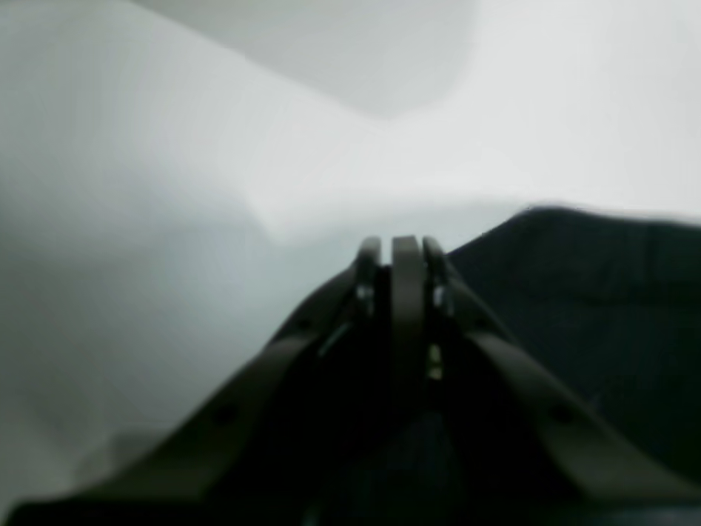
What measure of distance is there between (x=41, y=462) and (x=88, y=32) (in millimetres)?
208

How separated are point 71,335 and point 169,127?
0.350 ft

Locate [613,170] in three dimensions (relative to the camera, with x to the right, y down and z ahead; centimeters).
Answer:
(13.6, -4.8, 19.4)

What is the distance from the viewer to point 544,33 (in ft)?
0.696

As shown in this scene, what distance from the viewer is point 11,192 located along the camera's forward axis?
207 mm

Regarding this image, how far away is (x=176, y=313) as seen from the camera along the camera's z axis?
190 millimetres

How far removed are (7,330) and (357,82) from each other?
19.9 centimetres

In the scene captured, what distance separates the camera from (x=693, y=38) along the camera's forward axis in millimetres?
208

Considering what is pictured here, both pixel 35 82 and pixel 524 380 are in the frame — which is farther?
pixel 35 82

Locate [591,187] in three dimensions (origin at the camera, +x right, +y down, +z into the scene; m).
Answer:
(0.123, -0.039, 0.193)

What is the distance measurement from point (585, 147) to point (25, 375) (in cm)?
28.4

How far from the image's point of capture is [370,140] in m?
0.204

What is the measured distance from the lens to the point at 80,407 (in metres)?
0.184

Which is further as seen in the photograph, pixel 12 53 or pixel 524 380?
pixel 12 53

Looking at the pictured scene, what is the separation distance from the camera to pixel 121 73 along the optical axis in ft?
0.715

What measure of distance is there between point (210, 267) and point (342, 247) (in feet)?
0.200

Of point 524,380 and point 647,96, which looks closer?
point 524,380

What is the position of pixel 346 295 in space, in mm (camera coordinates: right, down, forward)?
(-1, 8, 96)

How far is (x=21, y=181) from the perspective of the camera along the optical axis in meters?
0.208

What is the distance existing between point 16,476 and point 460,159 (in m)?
0.240

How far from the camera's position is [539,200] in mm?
192
